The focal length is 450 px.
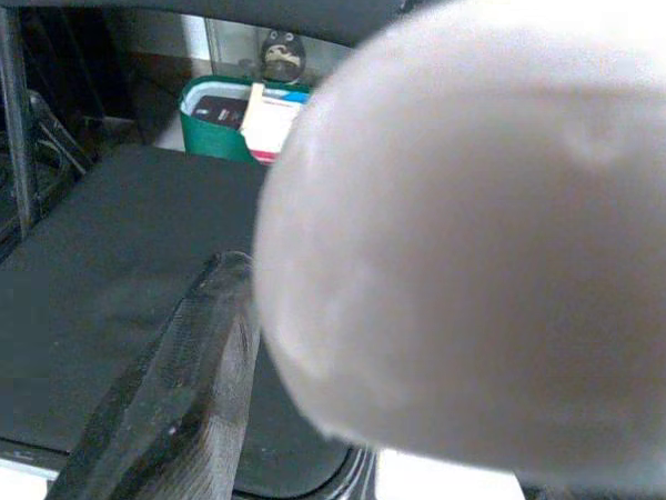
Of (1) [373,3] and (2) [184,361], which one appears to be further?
(1) [373,3]

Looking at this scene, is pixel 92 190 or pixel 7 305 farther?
pixel 92 190

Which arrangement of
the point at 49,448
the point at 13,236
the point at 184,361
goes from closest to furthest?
the point at 184,361 < the point at 49,448 < the point at 13,236

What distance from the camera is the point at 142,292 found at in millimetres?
427

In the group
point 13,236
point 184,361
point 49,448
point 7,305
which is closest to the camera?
point 184,361

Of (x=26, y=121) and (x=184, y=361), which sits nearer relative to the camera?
(x=184, y=361)

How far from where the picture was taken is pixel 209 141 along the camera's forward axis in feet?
2.844

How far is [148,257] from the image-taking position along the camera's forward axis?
0.455 metres

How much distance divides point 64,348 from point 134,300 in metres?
0.068

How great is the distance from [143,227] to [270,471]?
11.19 inches

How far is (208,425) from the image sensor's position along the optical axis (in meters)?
0.062

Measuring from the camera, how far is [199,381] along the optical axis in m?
0.063

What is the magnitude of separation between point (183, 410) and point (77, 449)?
0.043 feet

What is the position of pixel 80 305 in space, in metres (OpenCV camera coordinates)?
(-0.232, 0.050, 0.416)

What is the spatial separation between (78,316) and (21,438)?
106 millimetres

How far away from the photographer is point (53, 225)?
479mm

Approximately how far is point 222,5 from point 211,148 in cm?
49.9

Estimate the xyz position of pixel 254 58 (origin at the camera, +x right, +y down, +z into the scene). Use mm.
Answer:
(-190, -464, 1101)

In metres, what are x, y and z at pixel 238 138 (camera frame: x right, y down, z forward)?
(-0.178, -0.208, 0.852)

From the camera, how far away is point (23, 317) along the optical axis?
0.406 m

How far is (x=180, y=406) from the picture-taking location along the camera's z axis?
0.061m

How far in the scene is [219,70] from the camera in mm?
1027

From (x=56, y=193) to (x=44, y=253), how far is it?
0.373ft
